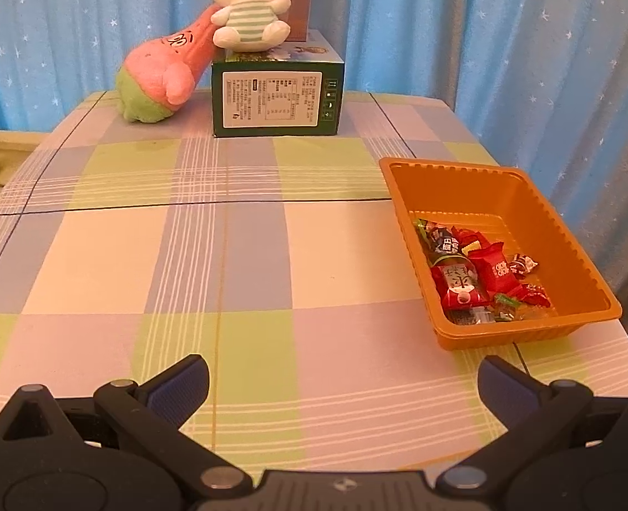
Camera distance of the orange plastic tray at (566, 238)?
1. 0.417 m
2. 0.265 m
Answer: 1.
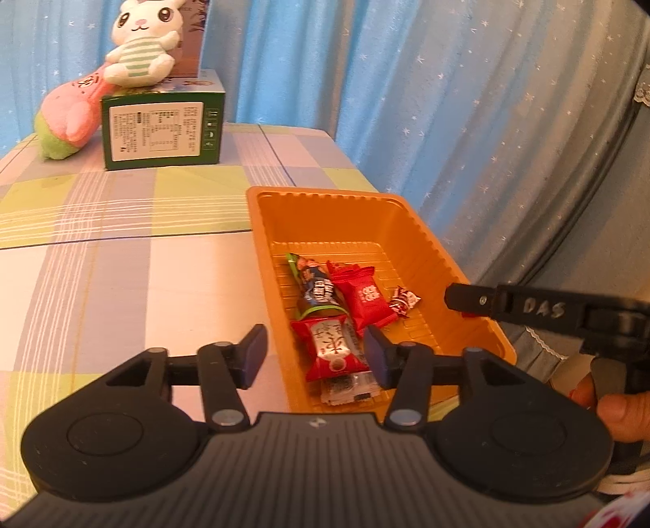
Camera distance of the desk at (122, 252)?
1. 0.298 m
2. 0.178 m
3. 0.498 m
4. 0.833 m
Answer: 1.
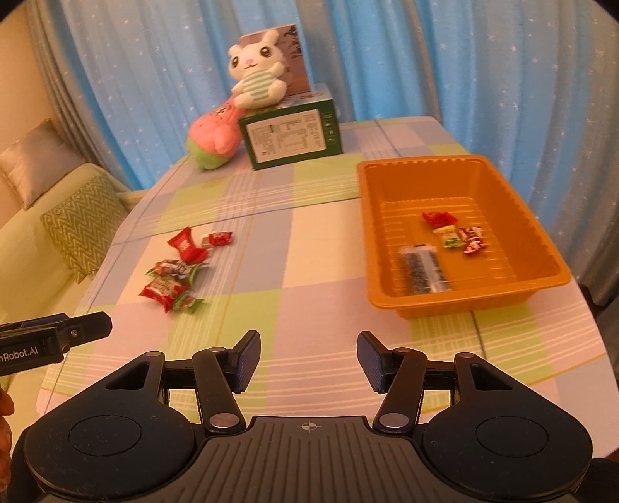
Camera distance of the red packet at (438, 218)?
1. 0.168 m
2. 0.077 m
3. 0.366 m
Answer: 3.
